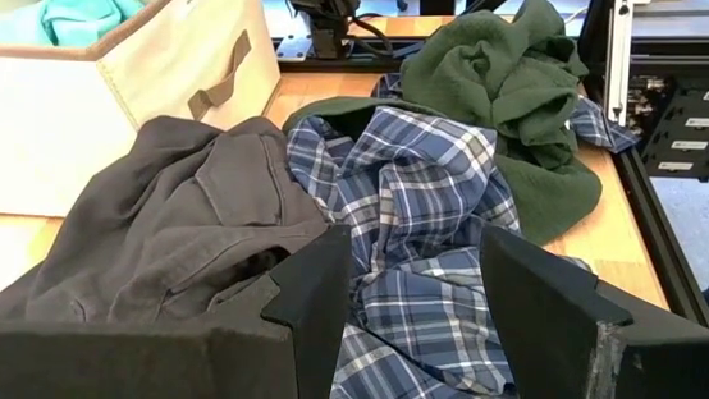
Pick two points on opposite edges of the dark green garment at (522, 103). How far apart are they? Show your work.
True span ≈ 23.0 cm
Opposite edges: (451, 22), (600, 191)
Apparent span = √((600 - 451)² + (191 - 22)²) = 225 px
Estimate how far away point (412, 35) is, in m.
0.686
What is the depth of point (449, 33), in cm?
45.2
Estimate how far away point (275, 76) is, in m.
0.604
